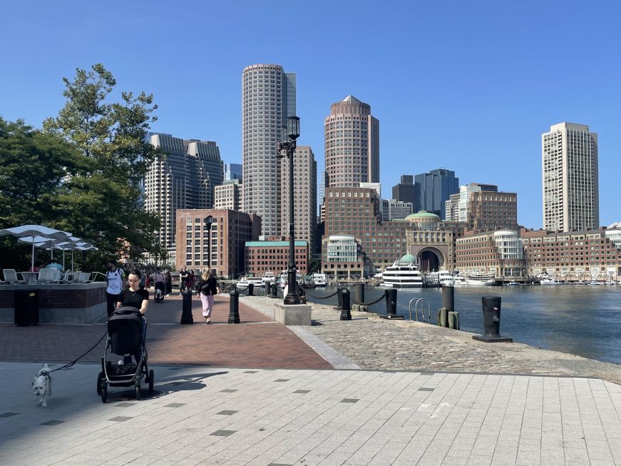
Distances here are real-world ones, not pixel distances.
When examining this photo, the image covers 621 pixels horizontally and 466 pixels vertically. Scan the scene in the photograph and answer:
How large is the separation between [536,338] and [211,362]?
102 ft

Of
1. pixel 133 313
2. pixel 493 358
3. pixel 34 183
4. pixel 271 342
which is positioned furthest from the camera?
pixel 34 183

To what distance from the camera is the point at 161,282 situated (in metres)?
31.8

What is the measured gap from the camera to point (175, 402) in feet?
27.4

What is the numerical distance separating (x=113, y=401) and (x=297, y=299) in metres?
12.6

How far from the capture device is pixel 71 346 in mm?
14242

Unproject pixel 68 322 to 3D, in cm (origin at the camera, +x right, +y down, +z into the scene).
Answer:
(-839, 312, 1986)

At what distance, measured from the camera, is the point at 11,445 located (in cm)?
625

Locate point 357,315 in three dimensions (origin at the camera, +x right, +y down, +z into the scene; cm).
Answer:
(215, 374, 2608)

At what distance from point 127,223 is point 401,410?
32530 mm

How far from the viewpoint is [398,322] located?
21531 mm

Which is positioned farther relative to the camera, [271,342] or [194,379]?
[271,342]

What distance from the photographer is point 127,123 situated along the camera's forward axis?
42969mm

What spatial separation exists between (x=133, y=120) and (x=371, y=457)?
41552 millimetres

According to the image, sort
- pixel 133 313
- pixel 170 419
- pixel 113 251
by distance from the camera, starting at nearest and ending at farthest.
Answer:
pixel 170 419, pixel 133 313, pixel 113 251

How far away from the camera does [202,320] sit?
21.8 m

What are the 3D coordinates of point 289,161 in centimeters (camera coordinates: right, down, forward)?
(-79, -271, 2175)

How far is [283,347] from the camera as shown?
14.2 m

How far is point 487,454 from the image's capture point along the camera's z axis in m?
5.72

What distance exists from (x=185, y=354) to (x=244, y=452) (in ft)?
24.6

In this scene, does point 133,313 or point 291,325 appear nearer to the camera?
point 133,313

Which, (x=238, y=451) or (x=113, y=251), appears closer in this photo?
(x=238, y=451)

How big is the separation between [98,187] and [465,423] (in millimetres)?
29715
